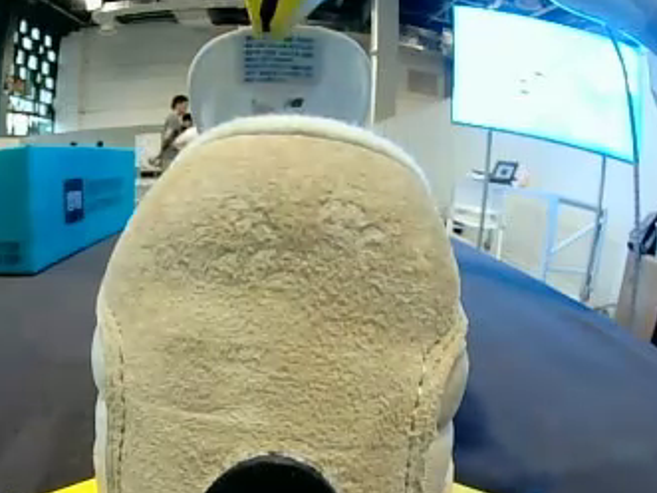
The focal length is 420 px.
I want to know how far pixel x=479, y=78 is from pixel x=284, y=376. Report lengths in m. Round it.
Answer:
2.1 m
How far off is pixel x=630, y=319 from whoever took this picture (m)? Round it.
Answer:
2.4 m
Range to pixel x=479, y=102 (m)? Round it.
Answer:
1.9 m
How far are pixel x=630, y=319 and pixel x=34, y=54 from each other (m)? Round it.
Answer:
8.3 m
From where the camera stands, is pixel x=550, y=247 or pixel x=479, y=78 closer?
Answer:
Pixel x=479, y=78
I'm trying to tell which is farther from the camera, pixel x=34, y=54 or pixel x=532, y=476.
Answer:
Pixel x=34, y=54
